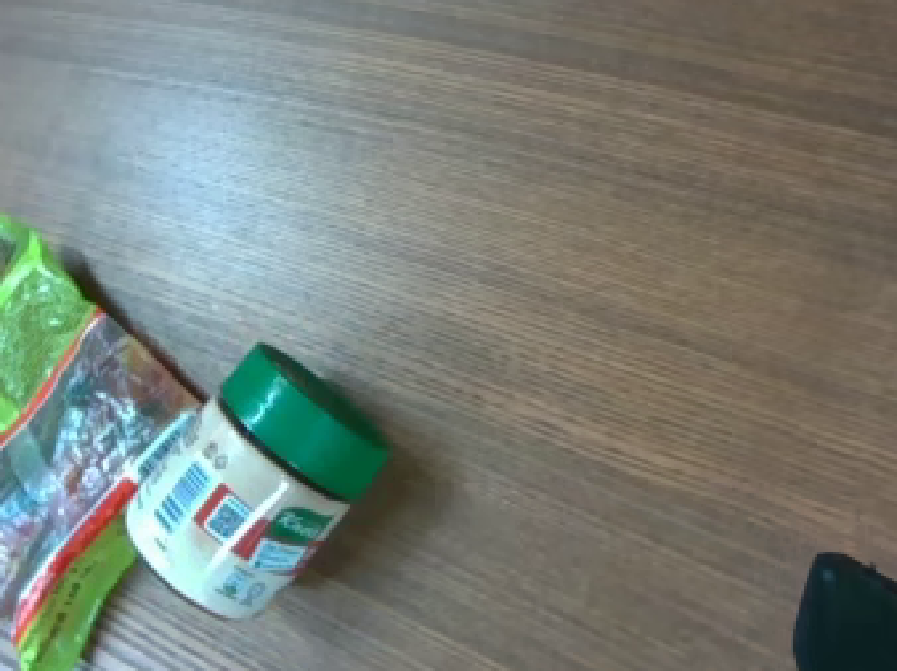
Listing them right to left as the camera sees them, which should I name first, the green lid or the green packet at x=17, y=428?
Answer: The green lid
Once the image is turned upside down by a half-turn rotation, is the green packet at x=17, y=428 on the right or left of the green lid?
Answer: Right
